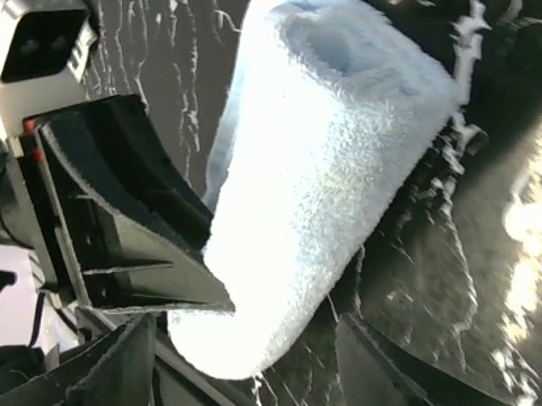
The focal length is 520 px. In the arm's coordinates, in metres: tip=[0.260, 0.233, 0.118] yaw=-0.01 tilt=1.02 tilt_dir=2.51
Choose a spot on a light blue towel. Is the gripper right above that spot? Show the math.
Light blue towel: pixel (337, 107)
Spot straight below the gripper: (455, 247)
Offset right in the image: about -0.016 m
Offset up in the image: about 0.058 m
Image right, in the arm's axes = (cos(yaw), sin(yaw)) = (cos(-0.01), sin(-0.01)) = (1.000, -0.010)
Image up, in the arm's axes = (-sin(yaw), cos(yaw)) = (0.010, 1.000)
Move = offset right * image right + offset up * image up = -0.016 * (1.000, -0.010) + 0.058 * (0.010, 1.000) = (-0.015, 0.058) m
New position = tip + move = (0.260, 0.233) + (-0.015, 0.058) = (0.245, 0.291) m
Length of the move = sqrt((-0.015)^2 + 0.058^2) = 0.060 m
Lined up (within 0.02 m)? 0.060 >= 0.02, so no
